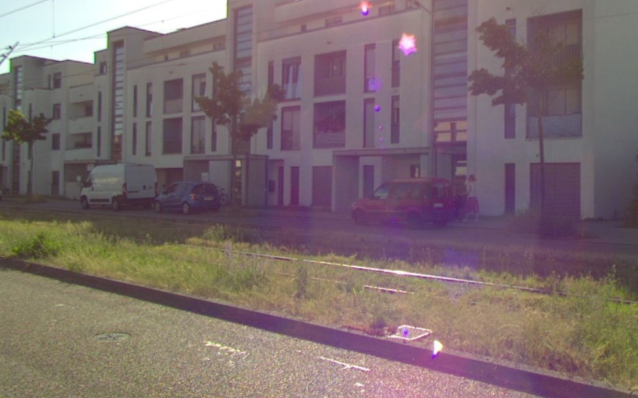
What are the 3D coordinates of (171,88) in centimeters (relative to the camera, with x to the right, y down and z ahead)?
(-1063, -789, 4719)

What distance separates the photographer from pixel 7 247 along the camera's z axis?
12.3 metres

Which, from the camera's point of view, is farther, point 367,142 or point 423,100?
point 367,142

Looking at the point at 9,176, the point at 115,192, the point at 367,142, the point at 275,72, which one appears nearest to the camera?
the point at 367,142

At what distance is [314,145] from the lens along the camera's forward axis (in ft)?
118

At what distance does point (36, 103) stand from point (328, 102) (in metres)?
38.0

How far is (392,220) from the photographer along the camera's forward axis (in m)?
22.1

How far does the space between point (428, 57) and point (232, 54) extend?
51.4 ft

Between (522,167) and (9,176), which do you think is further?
(9,176)

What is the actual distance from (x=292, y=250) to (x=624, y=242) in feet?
31.3

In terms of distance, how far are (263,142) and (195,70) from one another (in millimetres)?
8749

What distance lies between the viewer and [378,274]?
10.5m

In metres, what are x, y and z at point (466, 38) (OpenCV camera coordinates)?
(6.80, -7.19, 28.47)

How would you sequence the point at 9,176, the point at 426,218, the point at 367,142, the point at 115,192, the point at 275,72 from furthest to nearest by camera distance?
1. the point at 9,176
2. the point at 275,72
3. the point at 115,192
4. the point at 367,142
5. the point at 426,218

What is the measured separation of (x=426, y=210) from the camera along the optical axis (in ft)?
69.3

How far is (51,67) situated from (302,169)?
123ft

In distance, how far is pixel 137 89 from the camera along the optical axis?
49.2m

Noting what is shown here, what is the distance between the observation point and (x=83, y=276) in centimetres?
919

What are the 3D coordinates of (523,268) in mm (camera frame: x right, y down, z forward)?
(3742, 1245, 11381)

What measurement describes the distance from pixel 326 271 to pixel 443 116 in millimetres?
20417

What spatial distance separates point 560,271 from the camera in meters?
10.2

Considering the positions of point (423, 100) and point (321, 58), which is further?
point (321, 58)

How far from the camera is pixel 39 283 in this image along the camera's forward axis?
928cm
